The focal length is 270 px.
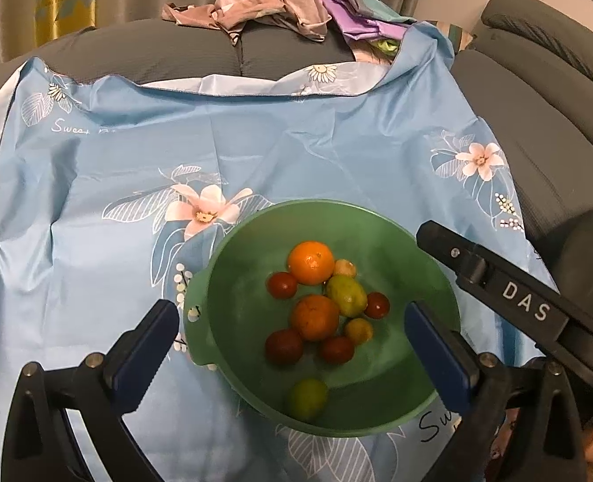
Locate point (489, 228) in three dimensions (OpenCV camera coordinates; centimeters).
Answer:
(33.8, -1.7, 38.9)

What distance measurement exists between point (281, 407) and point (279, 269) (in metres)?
0.136

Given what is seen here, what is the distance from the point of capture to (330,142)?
18.47 inches

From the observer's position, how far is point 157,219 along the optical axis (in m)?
0.275

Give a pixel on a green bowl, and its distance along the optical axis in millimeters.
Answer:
[245,271], 251 millimeters

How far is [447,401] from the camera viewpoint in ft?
0.223

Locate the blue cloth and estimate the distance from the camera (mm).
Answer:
[116,166], 342 mm

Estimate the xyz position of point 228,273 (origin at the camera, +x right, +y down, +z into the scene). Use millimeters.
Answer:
(-56, 27, 220)

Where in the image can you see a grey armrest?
(559, 82)

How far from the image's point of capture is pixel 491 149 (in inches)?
17.70

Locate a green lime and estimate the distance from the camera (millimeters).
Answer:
(306,398), 175 millimeters

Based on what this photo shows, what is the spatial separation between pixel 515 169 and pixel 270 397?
64.3 cm

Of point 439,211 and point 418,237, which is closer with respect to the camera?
point 418,237

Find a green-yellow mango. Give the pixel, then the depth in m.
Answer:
(346,295), 0.248 m

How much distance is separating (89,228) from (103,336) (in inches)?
4.92

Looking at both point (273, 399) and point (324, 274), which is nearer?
point (273, 399)

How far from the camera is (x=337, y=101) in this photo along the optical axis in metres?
0.506

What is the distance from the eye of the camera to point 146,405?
171mm

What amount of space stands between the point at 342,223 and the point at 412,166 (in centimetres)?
31.2

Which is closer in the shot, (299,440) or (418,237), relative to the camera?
(418,237)

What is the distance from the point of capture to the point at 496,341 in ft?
0.830

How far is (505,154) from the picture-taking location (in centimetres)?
46.3
